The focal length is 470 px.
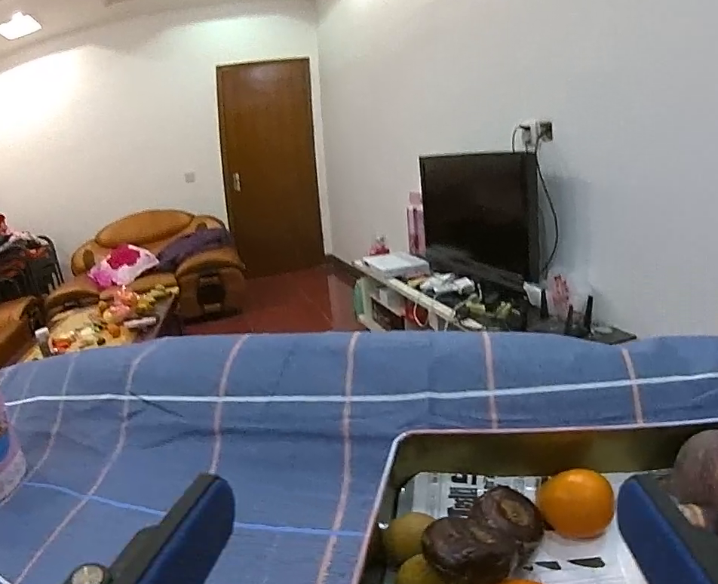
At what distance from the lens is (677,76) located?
93.2 cm

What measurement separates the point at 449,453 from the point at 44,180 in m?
4.629

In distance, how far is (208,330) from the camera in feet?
10.118

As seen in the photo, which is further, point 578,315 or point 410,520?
point 578,315

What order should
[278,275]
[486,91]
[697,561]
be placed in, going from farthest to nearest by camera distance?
[278,275], [486,91], [697,561]

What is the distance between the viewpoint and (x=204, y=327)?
124.32 inches

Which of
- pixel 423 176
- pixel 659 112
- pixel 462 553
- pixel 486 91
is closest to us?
pixel 462 553

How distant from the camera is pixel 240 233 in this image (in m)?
4.281

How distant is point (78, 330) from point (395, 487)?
2.020m

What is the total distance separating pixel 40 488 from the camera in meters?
0.271

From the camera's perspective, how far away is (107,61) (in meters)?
3.527

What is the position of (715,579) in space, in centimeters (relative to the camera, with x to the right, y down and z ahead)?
(5.9, 4.7, 4.9)

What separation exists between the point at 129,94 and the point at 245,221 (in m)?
1.738

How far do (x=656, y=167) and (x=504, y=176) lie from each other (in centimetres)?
56.5

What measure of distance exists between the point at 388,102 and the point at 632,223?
6.498 ft

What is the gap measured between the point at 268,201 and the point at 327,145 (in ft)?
2.491

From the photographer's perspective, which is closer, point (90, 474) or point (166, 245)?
point (90, 474)

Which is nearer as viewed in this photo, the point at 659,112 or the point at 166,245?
the point at 659,112

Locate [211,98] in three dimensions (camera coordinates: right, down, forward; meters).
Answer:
(-1.424, -1.834, 3.952)

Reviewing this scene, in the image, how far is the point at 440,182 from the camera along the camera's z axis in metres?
1.961

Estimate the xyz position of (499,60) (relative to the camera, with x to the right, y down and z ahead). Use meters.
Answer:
(0.540, -0.971, 1.676)

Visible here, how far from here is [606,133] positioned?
1.232 meters

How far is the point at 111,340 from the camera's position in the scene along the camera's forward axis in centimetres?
166.8
